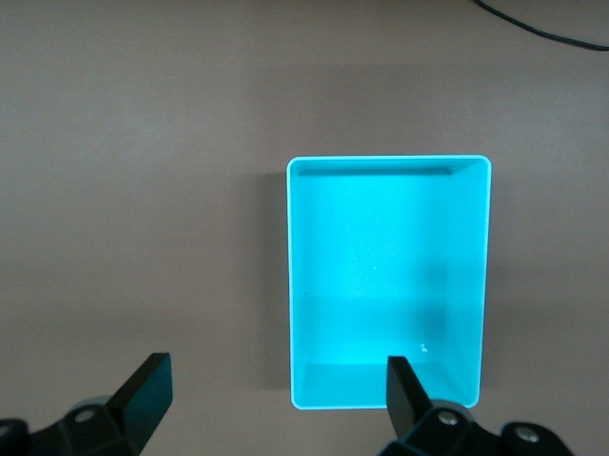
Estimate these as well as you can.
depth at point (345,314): 55.7 cm.
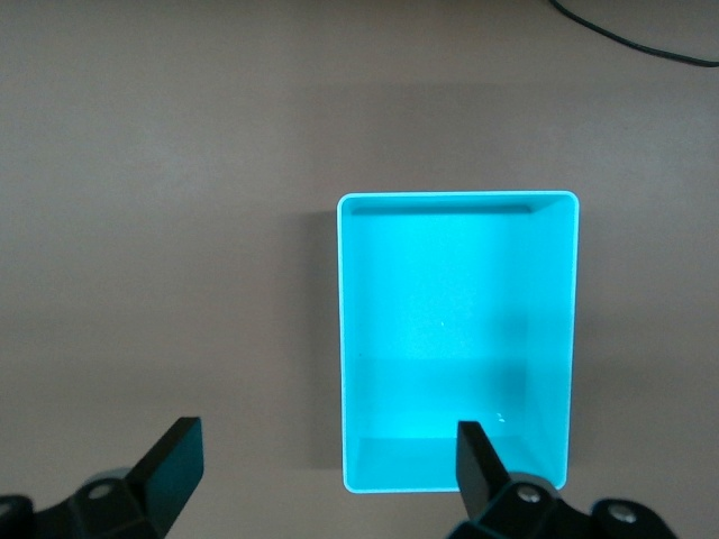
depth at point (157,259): 54.0 cm.
